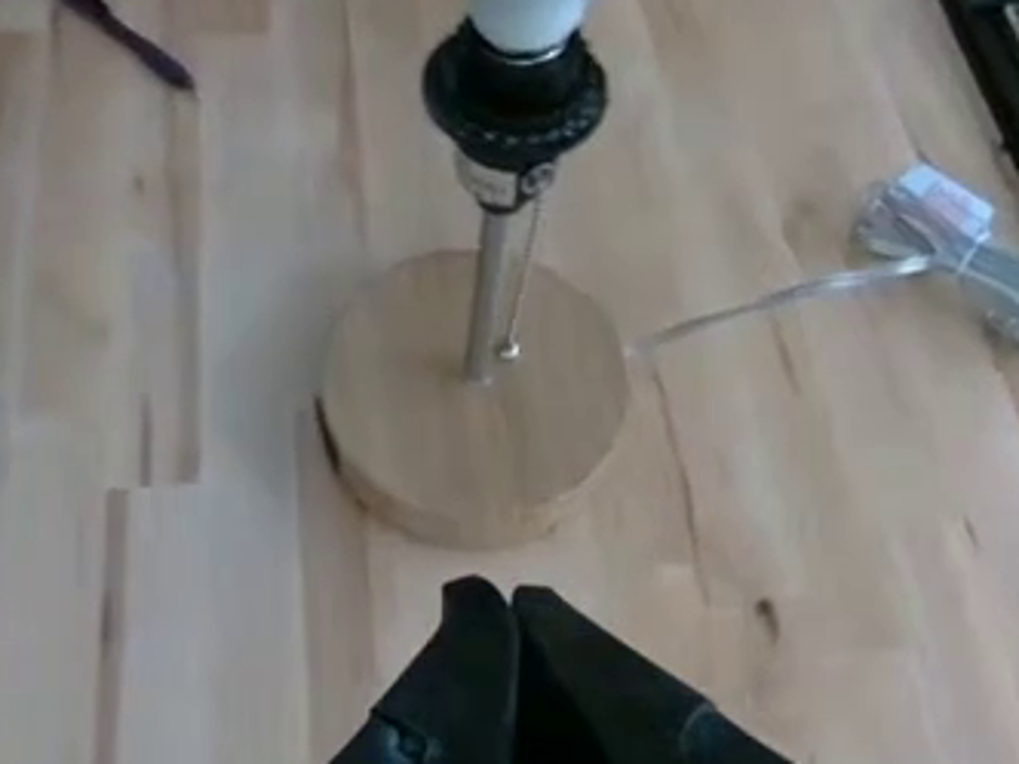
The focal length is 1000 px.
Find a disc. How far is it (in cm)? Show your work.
Position in the image: (468, 455)
Endpoints: (326, 374), (619, 429)
Apparent size = √((619 − 326)² + (429 − 374)²) = 298 px
Actual size ≈ 13.2 cm
Distance = focal length × actual size / apparent size = 1000 × 13.2 / 298 = 44.3 cm
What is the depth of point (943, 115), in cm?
56.0
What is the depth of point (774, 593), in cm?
43.8
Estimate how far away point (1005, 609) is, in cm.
43.5
